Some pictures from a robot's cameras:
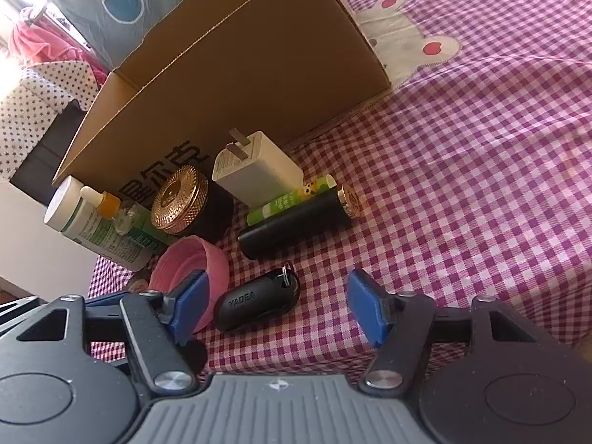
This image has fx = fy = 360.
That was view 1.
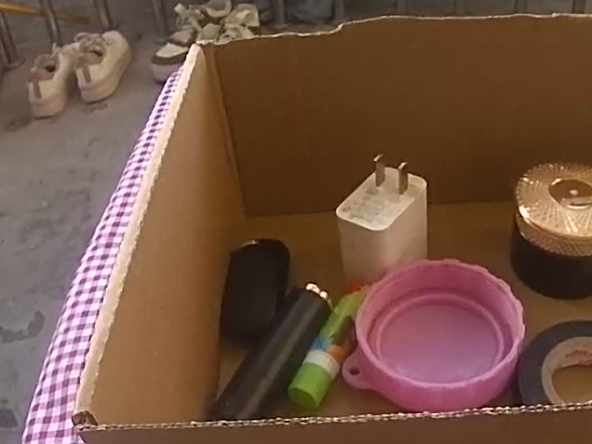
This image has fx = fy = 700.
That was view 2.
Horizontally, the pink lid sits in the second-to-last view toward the left.
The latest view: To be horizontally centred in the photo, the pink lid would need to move left.
